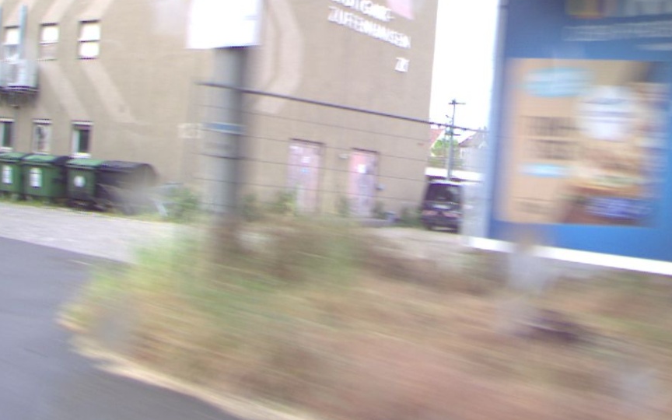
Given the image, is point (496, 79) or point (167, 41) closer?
point (496, 79)

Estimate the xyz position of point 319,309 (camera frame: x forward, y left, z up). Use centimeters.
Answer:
(528, 11, -65)

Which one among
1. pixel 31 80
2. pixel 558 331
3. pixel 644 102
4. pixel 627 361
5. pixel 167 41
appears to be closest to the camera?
pixel 627 361

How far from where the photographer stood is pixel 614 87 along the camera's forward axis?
6699mm

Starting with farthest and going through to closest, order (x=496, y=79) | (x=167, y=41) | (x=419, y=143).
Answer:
(x=419, y=143) > (x=167, y=41) > (x=496, y=79)

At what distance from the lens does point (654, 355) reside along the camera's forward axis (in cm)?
506

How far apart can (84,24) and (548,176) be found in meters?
20.8

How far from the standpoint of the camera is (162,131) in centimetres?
2219

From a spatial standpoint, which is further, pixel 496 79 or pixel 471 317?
pixel 496 79

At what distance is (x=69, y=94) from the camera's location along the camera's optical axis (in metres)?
24.8

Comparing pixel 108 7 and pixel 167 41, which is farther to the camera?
pixel 108 7

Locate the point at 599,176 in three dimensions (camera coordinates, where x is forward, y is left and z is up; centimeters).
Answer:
(678, -238, 29)

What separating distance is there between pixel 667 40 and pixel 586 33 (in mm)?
755

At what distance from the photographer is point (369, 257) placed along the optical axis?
708 centimetres

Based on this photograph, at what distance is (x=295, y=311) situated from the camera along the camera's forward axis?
5698 mm

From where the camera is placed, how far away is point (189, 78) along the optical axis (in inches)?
848

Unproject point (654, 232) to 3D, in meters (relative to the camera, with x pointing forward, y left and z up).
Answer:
(6.45, -2.74, -0.19)

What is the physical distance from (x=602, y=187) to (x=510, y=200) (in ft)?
3.10

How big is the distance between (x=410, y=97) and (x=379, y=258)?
2265 centimetres

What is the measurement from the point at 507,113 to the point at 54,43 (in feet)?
70.7

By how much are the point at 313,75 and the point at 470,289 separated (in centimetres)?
1748

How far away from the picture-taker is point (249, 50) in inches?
265

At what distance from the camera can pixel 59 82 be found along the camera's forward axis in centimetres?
2516
